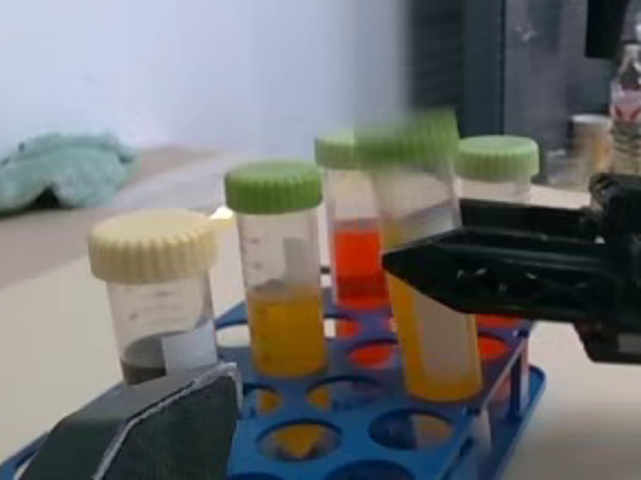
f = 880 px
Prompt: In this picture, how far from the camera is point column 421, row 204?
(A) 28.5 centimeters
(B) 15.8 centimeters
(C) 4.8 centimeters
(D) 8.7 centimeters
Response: A

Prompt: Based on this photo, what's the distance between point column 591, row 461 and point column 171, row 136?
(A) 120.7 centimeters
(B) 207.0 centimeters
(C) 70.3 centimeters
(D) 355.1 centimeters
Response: C

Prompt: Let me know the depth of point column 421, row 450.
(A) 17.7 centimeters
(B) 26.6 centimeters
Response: B

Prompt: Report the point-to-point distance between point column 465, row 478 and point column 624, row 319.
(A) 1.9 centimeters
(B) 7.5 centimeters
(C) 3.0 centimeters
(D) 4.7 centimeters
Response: B

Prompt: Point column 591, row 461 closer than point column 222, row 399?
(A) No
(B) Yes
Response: A

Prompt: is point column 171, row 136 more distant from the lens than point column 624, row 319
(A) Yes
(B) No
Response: A

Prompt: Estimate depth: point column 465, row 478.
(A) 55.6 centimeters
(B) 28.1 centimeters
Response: B

